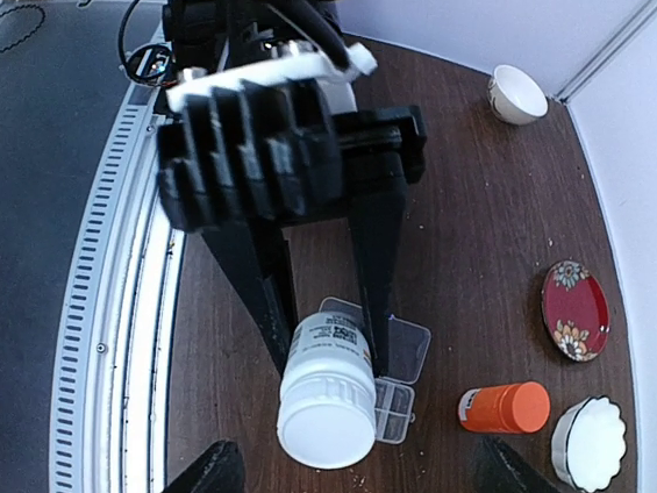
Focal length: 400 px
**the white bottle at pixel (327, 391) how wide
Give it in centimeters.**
3 centimeters.

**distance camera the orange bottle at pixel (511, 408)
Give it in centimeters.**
34 centimeters.

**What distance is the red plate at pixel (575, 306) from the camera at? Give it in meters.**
0.54 meters.

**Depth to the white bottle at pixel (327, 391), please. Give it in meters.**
0.11 meters.

